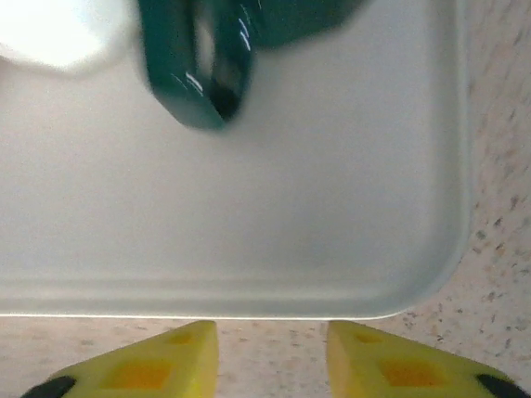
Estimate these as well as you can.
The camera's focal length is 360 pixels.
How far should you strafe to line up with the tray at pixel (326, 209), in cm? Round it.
right 2cm
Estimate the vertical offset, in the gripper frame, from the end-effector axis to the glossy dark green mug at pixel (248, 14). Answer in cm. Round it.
up 7cm
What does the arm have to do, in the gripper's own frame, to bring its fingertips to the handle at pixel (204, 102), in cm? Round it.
left 2cm, up 5cm, forward 2cm
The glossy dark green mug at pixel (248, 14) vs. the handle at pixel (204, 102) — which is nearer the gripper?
the handle
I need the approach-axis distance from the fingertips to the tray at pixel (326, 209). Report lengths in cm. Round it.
approx. 5cm
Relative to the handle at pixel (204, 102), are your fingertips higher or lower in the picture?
lower
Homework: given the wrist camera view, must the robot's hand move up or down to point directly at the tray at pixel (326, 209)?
up
